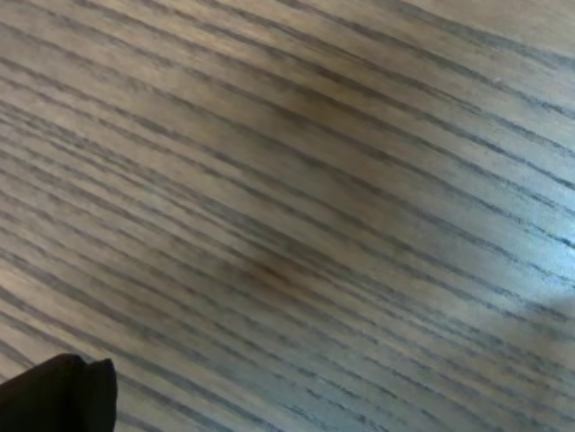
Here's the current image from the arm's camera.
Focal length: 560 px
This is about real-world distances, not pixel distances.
Measured point to point, the point at (120, 16) and the point at (206, 52) are 1 inch apart.
From the look of it, the point at (392, 81) is 5 inches from the camera.
Seen from the camera, the point at (543, 144) lies at a depth of 5 inches.
As the crow flies, the point at (459, 316) to the point at (543, 144) is 2 inches.
The point at (459, 316) appears at a camera distance of 5 inches.
From the look of it, the point at (120, 16) is 6 inches from the camera.
Relative to the camera, the point at (247, 139) sits at a depth of 6 inches.
The point at (284, 54) lies at a distance from the point at (392, 81) of about 1 inch.
